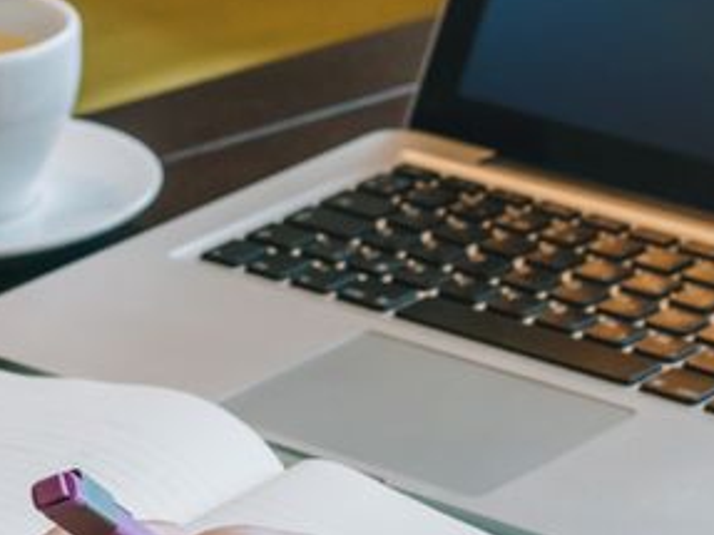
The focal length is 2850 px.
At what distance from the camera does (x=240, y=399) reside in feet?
3.26

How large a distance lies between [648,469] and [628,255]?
175mm

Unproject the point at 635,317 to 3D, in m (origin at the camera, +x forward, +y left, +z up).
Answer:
(1.03, -0.10, -0.02)

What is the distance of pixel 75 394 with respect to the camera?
949mm

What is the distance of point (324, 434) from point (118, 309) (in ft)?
0.44

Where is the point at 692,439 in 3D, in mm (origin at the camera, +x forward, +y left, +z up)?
(941, -109, -56)

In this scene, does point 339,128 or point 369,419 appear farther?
point 339,128

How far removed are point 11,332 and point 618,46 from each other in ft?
0.92

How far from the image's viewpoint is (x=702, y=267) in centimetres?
107

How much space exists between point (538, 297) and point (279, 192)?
0.15m

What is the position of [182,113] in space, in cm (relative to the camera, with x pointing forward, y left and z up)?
(129, 8, 7)

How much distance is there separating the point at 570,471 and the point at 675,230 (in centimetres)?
21

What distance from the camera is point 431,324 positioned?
1039mm

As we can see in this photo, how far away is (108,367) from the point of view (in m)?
1.02

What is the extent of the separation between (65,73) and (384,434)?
0.83 ft

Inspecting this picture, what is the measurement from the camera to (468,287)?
1060mm

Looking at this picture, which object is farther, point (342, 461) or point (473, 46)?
point (473, 46)

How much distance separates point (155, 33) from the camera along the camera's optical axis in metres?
2.17

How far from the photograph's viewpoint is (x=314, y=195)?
115cm

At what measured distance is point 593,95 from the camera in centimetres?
115
